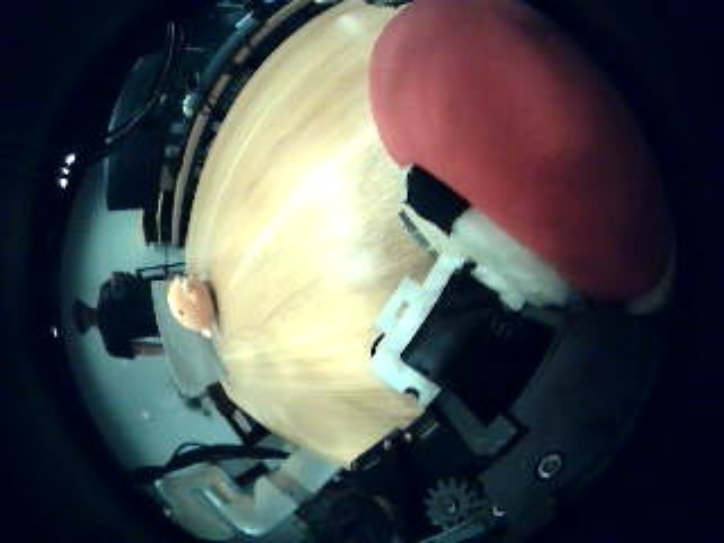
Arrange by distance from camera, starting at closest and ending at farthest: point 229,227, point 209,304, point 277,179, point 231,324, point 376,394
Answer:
point 376,394
point 277,179
point 229,227
point 231,324
point 209,304

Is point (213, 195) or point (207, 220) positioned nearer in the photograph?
point (213, 195)

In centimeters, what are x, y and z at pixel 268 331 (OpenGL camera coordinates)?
(-10.6, -7.5, -17.7)

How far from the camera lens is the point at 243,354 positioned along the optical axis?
24.9cm

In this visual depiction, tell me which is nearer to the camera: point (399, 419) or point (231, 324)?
point (399, 419)

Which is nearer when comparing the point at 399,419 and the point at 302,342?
the point at 399,419

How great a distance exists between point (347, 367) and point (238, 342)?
0.253m

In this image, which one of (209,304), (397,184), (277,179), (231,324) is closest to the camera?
(397,184)

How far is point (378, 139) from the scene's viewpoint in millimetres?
86

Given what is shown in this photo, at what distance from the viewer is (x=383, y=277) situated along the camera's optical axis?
96 mm

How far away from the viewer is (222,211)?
0.740ft

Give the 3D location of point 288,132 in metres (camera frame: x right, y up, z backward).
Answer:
(-0.067, 0.126, -0.127)

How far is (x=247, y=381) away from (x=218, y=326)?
0.154 m

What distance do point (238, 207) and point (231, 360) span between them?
0.364 m

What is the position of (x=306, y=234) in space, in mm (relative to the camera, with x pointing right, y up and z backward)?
(-40, 24, -123)

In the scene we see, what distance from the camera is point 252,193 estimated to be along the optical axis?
165mm

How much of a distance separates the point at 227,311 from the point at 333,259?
0.280 m

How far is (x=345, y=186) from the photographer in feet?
0.334

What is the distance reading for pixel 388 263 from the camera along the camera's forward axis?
0.094 m

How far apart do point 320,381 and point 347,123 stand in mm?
212

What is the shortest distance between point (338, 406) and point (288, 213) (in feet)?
0.591

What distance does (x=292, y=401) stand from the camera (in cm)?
18.0

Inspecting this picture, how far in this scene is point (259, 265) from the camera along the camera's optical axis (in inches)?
6.59
